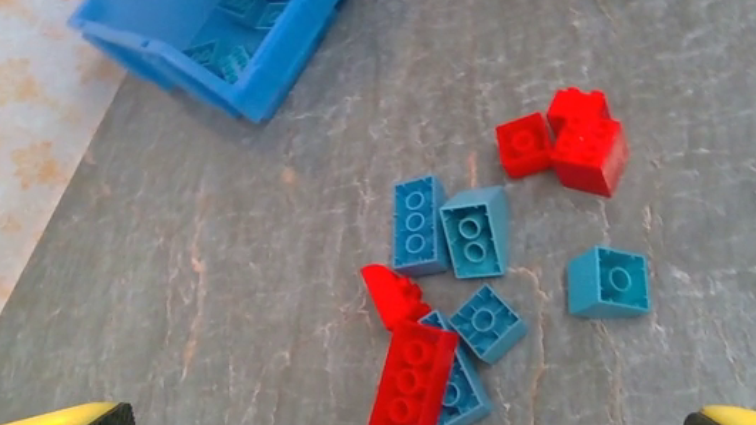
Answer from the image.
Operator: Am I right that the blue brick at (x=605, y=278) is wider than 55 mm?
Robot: no
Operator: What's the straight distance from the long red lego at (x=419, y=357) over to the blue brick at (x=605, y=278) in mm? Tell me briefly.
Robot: My estimate is 110 mm.
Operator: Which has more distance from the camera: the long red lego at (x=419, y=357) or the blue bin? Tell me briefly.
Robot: The blue bin is the more distant one.
